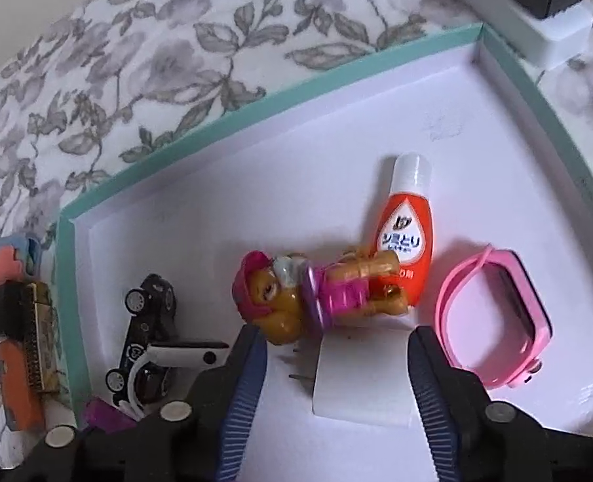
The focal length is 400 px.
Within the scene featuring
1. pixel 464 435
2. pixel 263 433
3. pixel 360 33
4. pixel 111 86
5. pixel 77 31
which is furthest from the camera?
pixel 77 31

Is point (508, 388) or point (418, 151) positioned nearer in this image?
point (508, 388)

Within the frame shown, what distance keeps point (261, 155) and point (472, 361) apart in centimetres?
16.2

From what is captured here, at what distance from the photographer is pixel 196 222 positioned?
0.24 metres

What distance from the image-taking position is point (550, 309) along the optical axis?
0.538ft

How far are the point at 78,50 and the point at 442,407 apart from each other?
1.487 feet

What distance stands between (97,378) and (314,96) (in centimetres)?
21.5

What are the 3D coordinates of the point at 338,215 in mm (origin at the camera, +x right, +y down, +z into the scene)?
(22, -13, 211)

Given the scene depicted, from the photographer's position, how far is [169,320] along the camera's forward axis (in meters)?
0.21

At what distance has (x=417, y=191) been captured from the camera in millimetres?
183

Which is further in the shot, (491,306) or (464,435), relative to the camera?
(491,306)

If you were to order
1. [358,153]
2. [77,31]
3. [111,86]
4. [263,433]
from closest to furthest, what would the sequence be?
[263,433]
[358,153]
[111,86]
[77,31]

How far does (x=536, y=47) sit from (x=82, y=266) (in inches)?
12.71

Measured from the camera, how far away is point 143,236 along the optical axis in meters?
0.25

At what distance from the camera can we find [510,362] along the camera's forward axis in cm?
16.3

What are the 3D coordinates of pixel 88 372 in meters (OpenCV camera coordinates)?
(-0.131, 0.081, 0.218)

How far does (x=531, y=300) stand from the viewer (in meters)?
0.15

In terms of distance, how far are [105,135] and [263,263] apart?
201 mm

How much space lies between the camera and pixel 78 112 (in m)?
0.32

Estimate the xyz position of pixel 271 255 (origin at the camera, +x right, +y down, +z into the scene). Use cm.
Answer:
(-1.3, 0.8, 21.6)

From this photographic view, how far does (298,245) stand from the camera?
0.21m

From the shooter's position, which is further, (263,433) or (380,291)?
(263,433)

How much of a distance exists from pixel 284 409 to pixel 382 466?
5.6 centimetres
